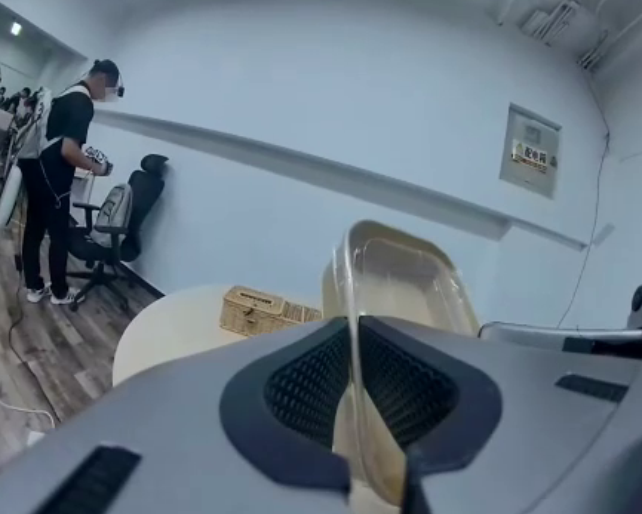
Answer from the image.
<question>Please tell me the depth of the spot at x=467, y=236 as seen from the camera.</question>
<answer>1.23 meters</answer>
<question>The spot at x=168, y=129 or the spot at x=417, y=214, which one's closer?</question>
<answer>the spot at x=417, y=214</answer>
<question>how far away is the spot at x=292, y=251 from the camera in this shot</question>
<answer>1.45 meters</answer>
